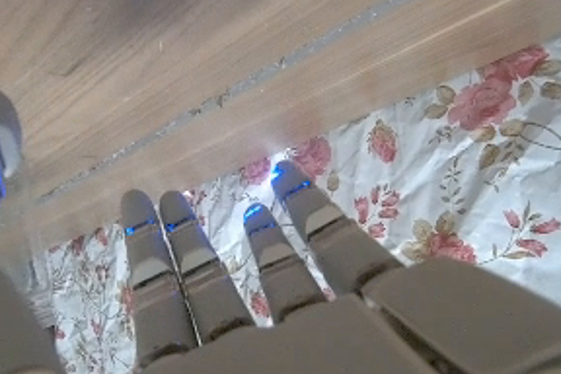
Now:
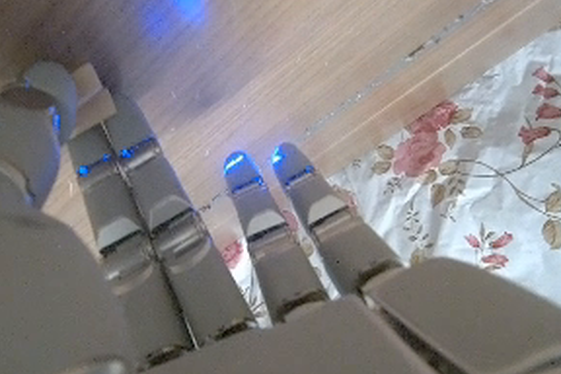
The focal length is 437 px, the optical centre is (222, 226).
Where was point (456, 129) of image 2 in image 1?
[537, 83]
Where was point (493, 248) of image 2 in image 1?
[534, 232]
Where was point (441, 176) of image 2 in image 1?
[499, 136]
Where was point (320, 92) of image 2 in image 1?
out of view
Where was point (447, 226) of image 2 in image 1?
[487, 195]
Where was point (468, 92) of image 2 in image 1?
out of view
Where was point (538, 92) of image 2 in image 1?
out of view
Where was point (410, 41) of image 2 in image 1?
out of view
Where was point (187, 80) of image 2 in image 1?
out of view
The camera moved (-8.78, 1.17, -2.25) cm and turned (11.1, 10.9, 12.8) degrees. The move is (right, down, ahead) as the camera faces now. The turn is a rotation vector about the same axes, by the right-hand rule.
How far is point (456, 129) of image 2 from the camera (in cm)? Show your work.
Match in image 1: (537, 83)
Lens distortion: small, but non-square pixels can throw off triangulation
Estimated depth ≈ 53.9 cm
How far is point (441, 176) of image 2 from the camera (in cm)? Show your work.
Match in image 1: (499, 136)
Lens distortion: small, but non-square pixels can throw off triangulation
Estimated depth ≈ 54.3 cm
